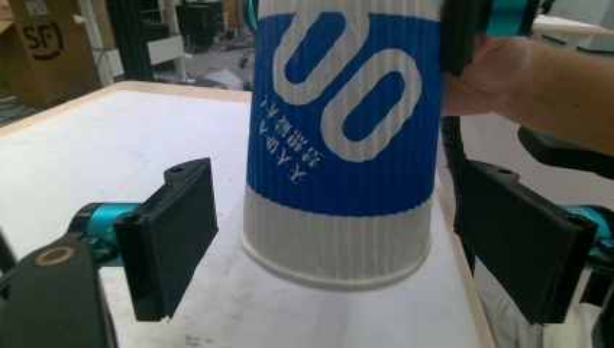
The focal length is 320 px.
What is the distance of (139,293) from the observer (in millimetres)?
68

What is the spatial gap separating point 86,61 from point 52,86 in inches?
11.88

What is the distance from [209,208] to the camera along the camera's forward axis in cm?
9.5

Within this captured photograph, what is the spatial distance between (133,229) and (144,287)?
1.4cm

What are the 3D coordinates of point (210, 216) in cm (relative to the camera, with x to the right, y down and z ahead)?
(-2.9, 1.3, 9.6)

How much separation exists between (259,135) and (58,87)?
263.5 centimetres

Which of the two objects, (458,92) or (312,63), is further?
(458,92)

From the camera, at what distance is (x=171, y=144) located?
0.376m

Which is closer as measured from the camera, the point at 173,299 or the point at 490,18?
the point at 173,299

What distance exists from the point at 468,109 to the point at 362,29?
0.150 m

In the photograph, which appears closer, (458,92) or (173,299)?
(173,299)

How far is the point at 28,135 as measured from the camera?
379mm

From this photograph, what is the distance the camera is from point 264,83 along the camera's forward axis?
0.096m

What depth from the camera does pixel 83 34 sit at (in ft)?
7.045

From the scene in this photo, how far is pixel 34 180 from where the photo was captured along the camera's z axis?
30.1cm

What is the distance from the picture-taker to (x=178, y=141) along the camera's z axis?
38.4 centimetres

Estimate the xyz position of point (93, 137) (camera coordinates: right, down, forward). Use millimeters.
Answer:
(-263, -45, 384)

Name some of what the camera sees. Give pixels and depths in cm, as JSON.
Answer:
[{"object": "cup", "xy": [345, 137], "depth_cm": 9.0}]
